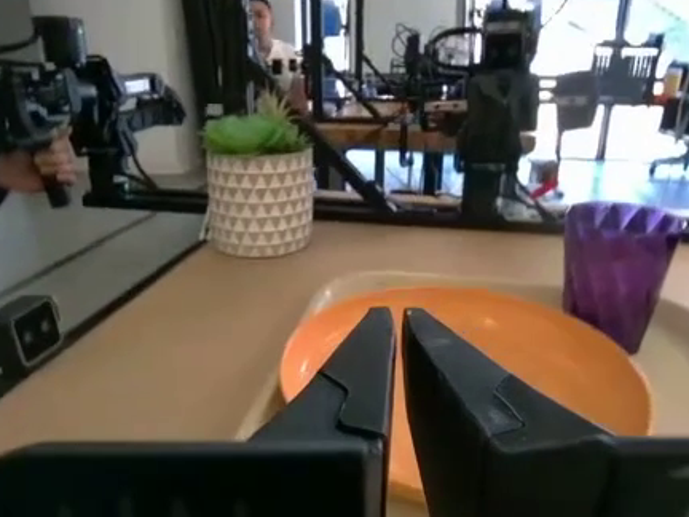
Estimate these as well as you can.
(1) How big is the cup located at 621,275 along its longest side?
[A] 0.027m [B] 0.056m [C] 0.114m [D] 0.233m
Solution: C
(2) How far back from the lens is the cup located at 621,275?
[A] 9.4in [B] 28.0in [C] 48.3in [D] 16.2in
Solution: D
